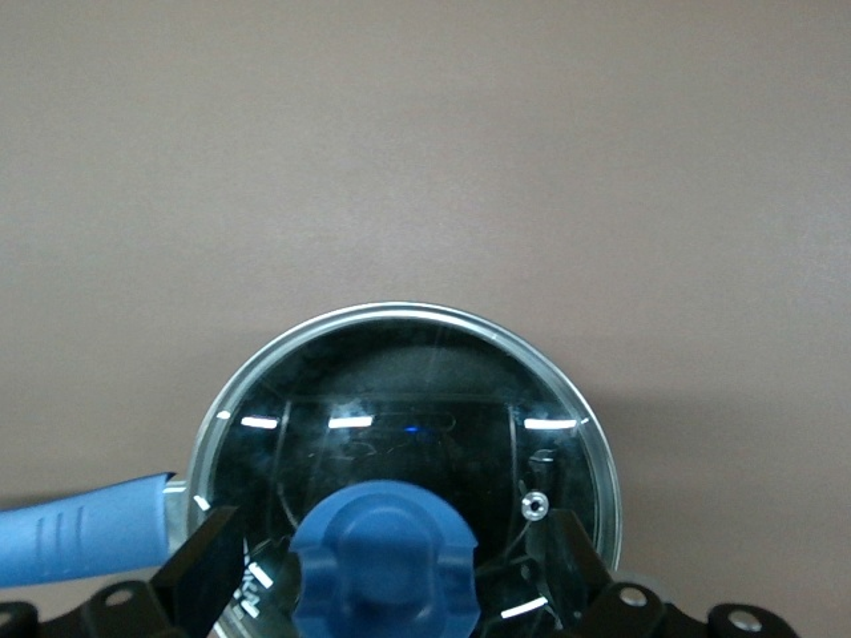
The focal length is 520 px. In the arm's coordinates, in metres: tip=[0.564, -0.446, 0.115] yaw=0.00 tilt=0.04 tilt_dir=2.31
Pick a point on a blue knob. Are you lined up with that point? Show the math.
Blue knob: at (382, 558)
Spot straight below the gripper: (397, 519)
Error right in the image ≈ -0.005 m
Error up in the image ≈ -0.010 m
Image right, in the arm's axes = (cos(yaw), sin(yaw)) = (cos(0.00), sin(0.00)) = (1.000, 0.000)
Image up, in the arm's axes = (-sin(yaw), cos(yaw)) = (0.000, 1.000)
Move = error right × image right + error up × image up = -0.005 × (1.000, 0.000) + (-0.010) × (0.000, 1.000) = (-0.005, -0.010) m
Goal = tip + move = (0.564, -0.446) + (-0.005, -0.010) = (0.559, -0.456) m
Length of the move = √((-0.005)² + (-0.010)²) = 0.011 m
Lined up (within 0.02 m)? 0.011 < 0.02, so yes
